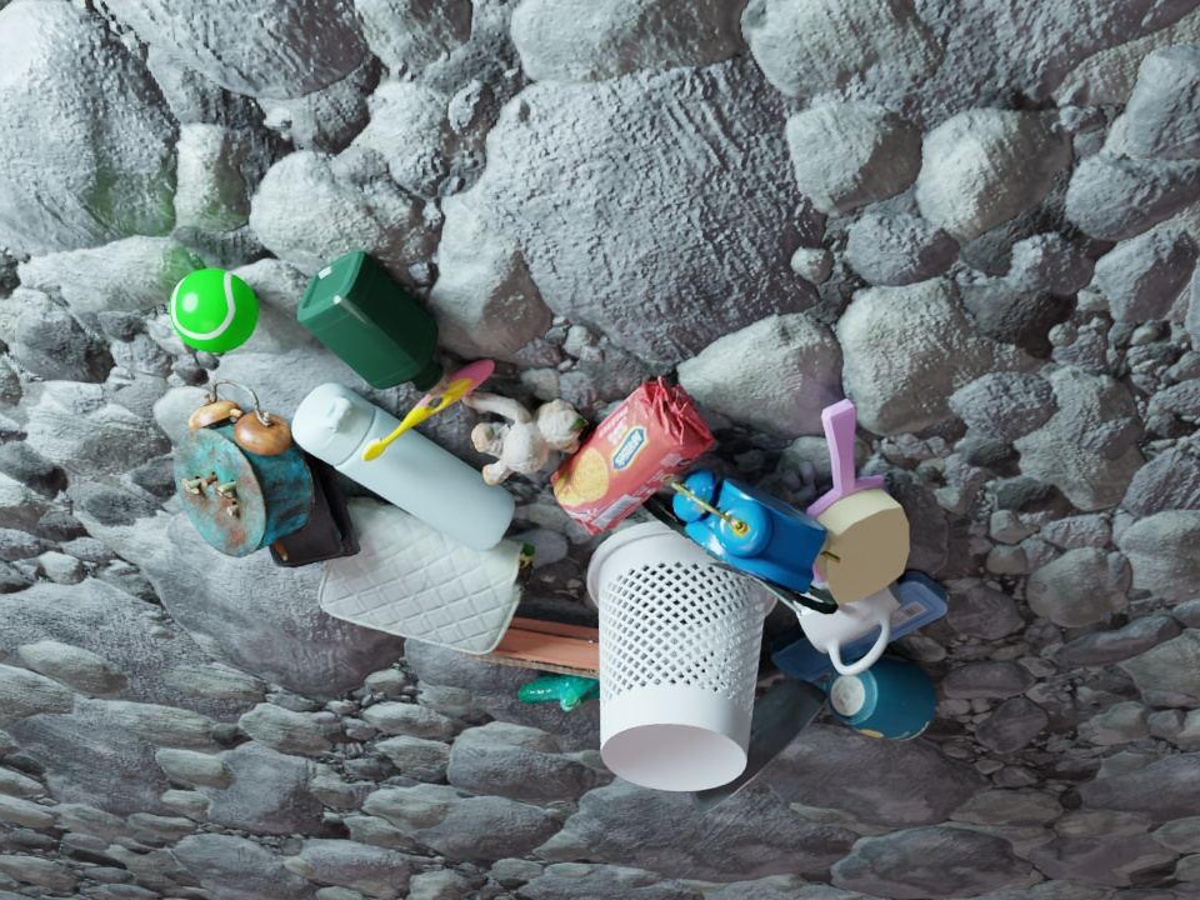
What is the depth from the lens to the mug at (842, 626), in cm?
111.1
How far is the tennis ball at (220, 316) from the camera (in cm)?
89.3
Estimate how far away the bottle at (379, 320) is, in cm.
90.3
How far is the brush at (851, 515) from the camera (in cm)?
100.7
